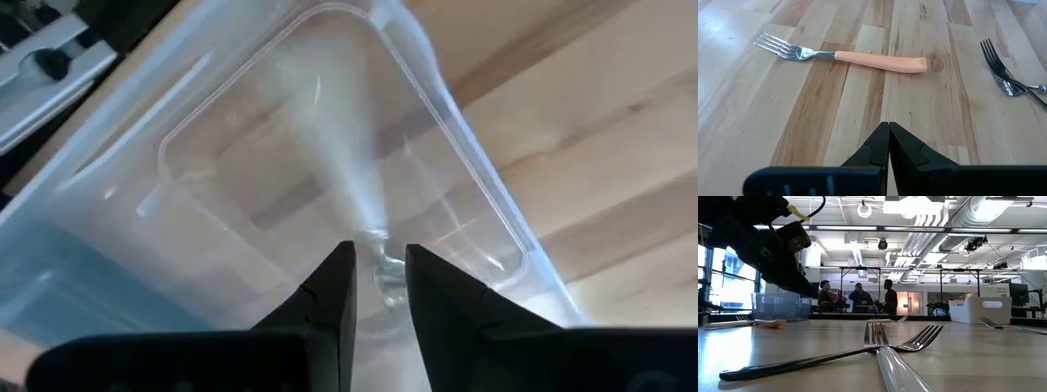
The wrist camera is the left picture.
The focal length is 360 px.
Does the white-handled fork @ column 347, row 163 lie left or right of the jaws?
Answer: left
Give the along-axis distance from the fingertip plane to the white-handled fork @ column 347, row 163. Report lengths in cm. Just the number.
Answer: 5.2
